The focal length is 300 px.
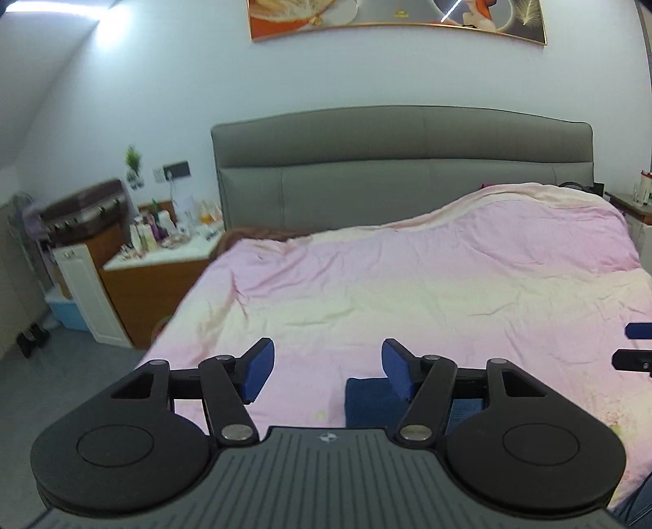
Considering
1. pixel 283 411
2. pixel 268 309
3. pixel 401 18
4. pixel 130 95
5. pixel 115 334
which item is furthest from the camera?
pixel 115 334

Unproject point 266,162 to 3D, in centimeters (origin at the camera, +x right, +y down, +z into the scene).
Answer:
(-28.8, -51.0, 134.4)

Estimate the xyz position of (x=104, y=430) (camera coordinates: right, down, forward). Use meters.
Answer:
(-0.053, 0.037, 0.050)

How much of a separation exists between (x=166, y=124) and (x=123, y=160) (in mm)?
437

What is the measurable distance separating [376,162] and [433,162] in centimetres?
25.4

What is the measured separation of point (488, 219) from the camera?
1.01 metres

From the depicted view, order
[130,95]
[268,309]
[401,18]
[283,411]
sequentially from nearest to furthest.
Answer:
[283,411]
[268,309]
[401,18]
[130,95]

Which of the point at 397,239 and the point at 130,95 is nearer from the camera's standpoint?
the point at 397,239

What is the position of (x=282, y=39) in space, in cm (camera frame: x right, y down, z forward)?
(-22.8, -114.0, 117.1)

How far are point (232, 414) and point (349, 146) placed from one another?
4.408 ft

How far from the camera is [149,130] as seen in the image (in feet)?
4.78

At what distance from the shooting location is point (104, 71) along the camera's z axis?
1258mm

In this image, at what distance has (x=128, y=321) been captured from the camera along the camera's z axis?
5.129 feet

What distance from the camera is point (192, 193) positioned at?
5.314ft

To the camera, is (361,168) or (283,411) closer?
(283,411)

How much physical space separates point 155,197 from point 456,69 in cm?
184.6

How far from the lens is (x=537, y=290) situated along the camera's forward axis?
73.1 cm

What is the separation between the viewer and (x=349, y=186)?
4.199 ft

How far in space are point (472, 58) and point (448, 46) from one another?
5.26 inches

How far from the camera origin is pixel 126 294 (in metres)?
1.47

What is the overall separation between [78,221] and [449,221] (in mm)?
1959

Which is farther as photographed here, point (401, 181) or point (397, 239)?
point (401, 181)

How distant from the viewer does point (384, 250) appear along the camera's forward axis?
1.01 m
